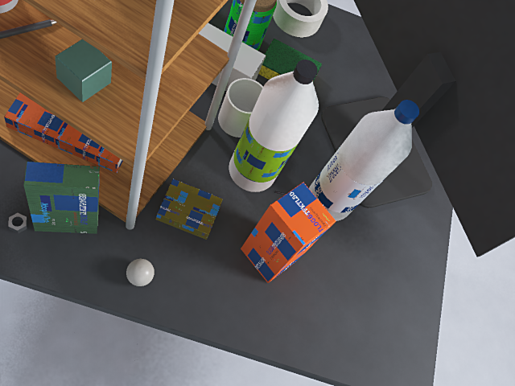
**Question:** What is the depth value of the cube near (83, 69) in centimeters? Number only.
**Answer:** 77.7

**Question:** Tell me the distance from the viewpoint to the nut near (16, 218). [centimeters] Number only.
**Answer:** 93.7

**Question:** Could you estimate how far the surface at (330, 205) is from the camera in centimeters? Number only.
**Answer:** 103.2

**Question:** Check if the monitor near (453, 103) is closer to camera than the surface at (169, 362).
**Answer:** Yes.

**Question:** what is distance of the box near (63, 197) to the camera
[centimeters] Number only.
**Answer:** 83.1

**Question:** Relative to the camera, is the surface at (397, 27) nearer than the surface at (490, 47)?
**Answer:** No.

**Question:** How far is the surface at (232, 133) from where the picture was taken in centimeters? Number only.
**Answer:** 109.7

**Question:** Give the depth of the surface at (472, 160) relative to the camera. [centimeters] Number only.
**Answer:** 91.6

